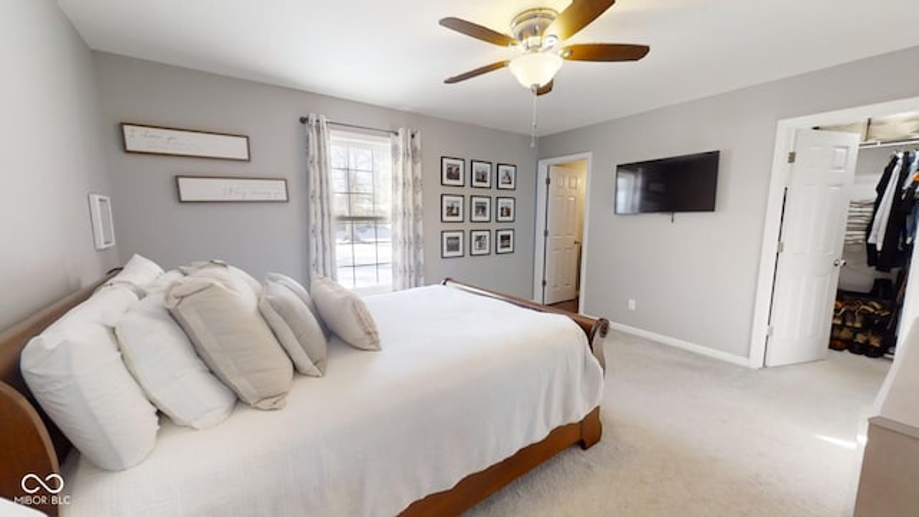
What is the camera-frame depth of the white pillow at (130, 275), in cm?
159.3
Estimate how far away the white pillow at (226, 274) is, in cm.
164.0
